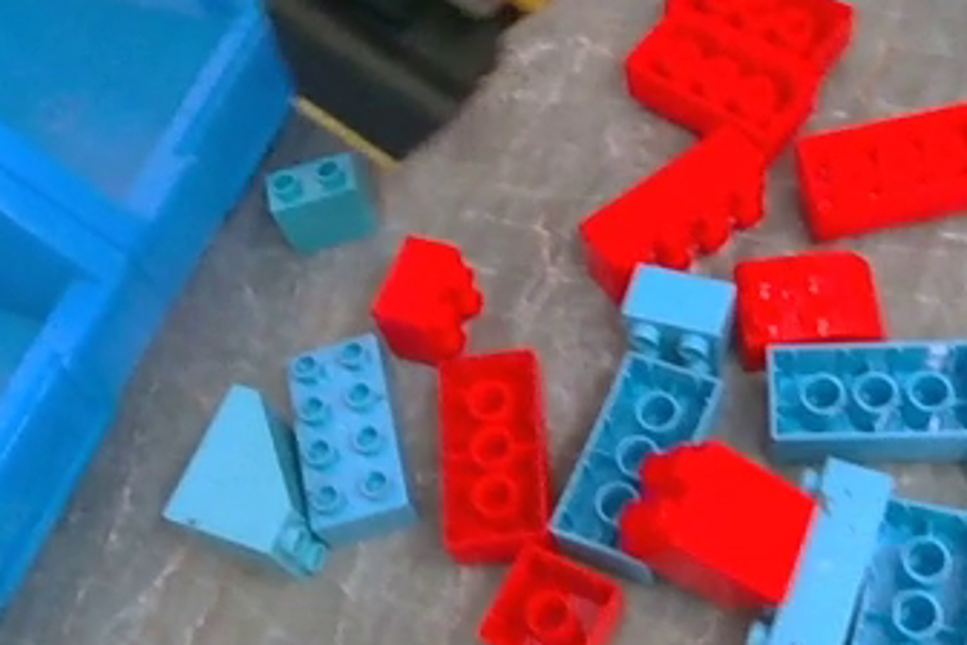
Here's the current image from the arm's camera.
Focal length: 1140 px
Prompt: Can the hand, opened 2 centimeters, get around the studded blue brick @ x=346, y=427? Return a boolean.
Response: false

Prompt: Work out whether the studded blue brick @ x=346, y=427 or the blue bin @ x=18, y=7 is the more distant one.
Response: the blue bin

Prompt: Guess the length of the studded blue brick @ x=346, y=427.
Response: 7 centimeters

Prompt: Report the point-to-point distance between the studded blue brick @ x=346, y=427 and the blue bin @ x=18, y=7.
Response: 28 centimeters

